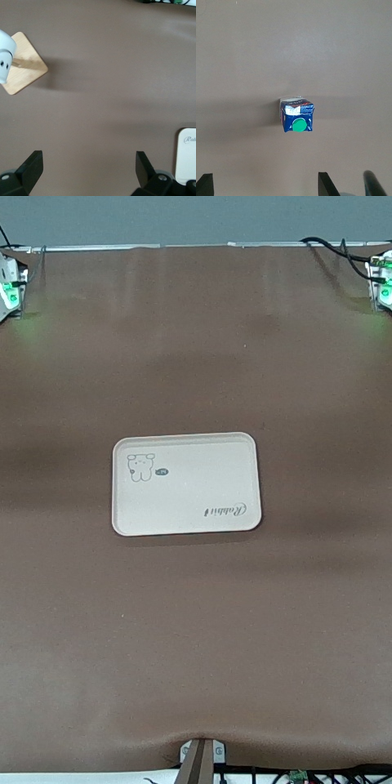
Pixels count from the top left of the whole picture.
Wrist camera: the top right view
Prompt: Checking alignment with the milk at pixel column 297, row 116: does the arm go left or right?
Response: right

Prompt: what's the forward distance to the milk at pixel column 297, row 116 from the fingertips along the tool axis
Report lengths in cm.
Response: 23.3

